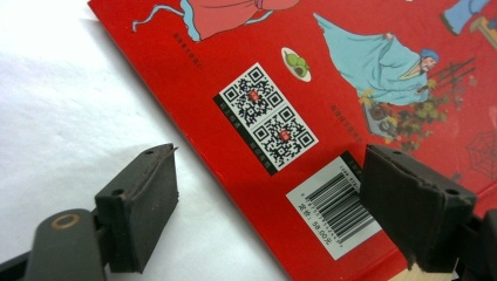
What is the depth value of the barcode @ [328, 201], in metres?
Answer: Approximately 0.103 metres.
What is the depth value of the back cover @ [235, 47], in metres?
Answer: Approximately 0.104 metres.
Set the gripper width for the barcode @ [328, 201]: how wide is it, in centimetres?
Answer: Best guess: 1.7 centimetres.
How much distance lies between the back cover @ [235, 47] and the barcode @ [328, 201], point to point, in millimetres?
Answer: Close to 73 millimetres.
